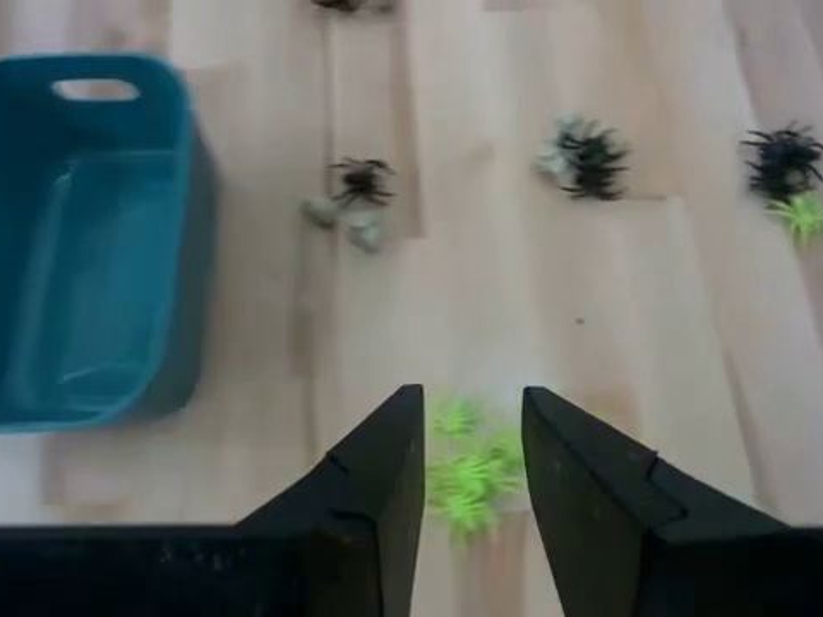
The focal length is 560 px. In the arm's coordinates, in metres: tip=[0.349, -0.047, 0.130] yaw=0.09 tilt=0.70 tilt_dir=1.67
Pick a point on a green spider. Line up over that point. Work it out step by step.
Green spider: at (803, 213)
Going straight down, the gripper lands at: (452, 466)
Offset right in the picture ~ 0.171 m
Offset up in the picture ~ 0.118 m
Picture right, in the arm's axes = (cos(yaw), sin(yaw)) = (cos(0.09), sin(0.09)) = (0.996, 0.090)
Picture up, in the arm's axes = (-sin(yaw), cos(yaw)) = (-0.090, 0.996)
Move = offset right * picture right + offset up * picture up = 0.171 * (0.996, 0.090) + 0.118 * (-0.090, 0.996) = (0.160, 0.133) m
New position = tip + move = (0.349, -0.047) + (0.160, 0.133) = (0.509, 0.086) m
Distance to move = sqrt(0.160**2 + 0.133**2) = 0.208 m
Lined up to begin with (within 0.02 m)? 0.208 >= 0.02, so no
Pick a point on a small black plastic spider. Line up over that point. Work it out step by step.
Small black plastic spider: at (364, 187)
Going straight down, the gripper lands at: (452, 466)
Offset right in the picture ~ -0.042 m
Offset up in the picture ~ 0.132 m
Picture right, in the arm's axes = (cos(yaw), sin(yaw)) = (cos(0.09), sin(0.09)) = (0.996, 0.090)
Picture up, in the arm's axes = (-sin(yaw), cos(yaw)) = (-0.090, 0.996)
Move = offset right * picture right + offset up * picture up = -0.042 * (0.996, 0.090) + 0.132 * (-0.090, 0.996) = (-0.054, 0.128) m
New position = tip + move = (0.349, -0.047) + (-0.054, 0.128) = (0.295, 0.081) m
Distance to move = sqrt((-0.054)**2 + 0.128**2) = 0.139 m
Lined up to begin with (within 0.02 m)? 0.139 >= 0.02, so no
